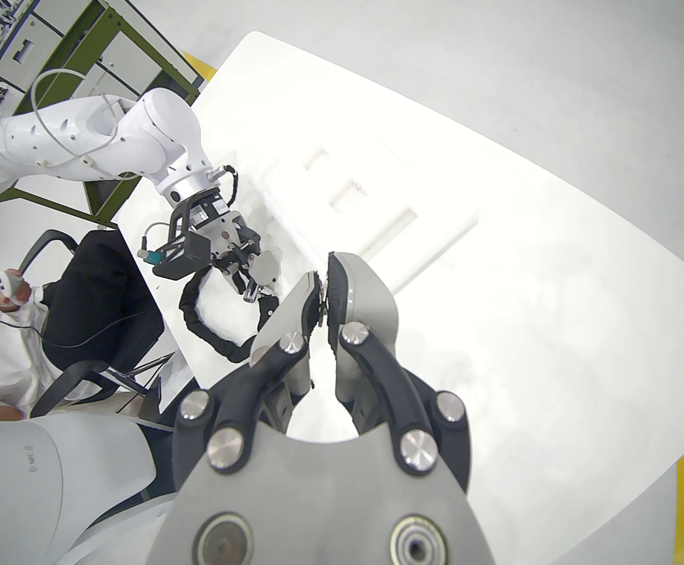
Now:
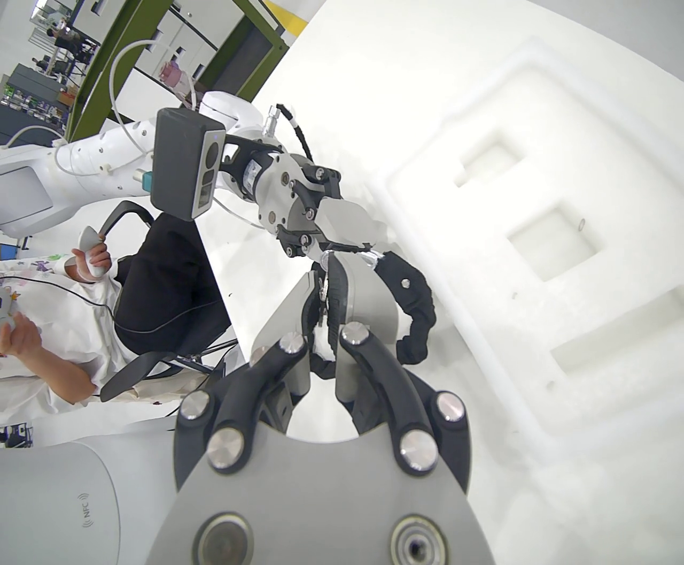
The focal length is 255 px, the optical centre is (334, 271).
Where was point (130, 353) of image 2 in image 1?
[58, 371]
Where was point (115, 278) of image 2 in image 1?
[41, 302]
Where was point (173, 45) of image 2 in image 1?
[95, 91]
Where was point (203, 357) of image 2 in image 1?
[135, 376]
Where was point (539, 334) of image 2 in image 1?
[348, 248]
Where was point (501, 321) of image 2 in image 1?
[328, 245]
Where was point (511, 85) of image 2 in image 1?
[325, 117]
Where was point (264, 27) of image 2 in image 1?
[180, 80]
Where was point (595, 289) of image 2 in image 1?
[372, 218]
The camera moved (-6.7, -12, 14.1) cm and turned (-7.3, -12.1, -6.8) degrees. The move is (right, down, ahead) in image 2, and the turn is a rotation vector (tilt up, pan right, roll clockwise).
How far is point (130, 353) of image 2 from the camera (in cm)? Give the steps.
Same point in image 1: (58, 371)
Lens distortion: too large to triangulate
Estimated depth ≈ 66.5 cm
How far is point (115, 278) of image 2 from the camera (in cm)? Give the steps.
Same point in image 1: (41, 302)
Lens distortion: too large to triangulate
Estimated depth ≈ 71.4 cm
